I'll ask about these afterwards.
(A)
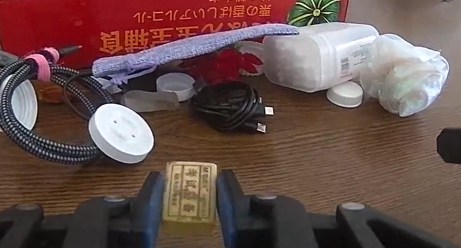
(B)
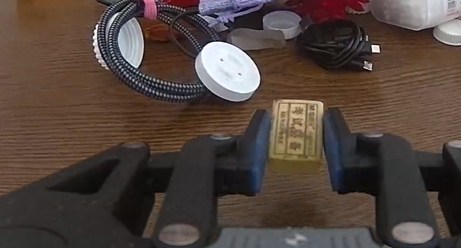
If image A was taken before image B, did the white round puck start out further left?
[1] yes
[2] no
[1]
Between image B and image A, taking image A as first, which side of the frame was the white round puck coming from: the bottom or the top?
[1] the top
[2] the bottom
[2]
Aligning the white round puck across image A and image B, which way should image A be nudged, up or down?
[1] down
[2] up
[2]
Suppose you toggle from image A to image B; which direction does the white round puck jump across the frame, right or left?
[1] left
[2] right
[2]
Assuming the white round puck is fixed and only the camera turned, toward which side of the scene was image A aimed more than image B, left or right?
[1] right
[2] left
[1]
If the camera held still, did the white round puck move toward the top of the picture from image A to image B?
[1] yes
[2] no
[1]
